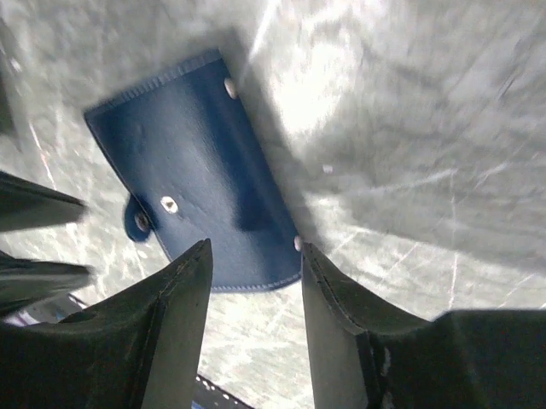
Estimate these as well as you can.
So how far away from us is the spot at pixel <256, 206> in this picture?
It's roughly 16.2 cm from the lens.
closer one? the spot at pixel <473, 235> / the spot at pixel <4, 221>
Should be the spot at pixel <473, 235>.
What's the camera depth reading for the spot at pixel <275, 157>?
Around 16.1 cm.
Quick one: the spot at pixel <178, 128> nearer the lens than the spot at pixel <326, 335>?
No.
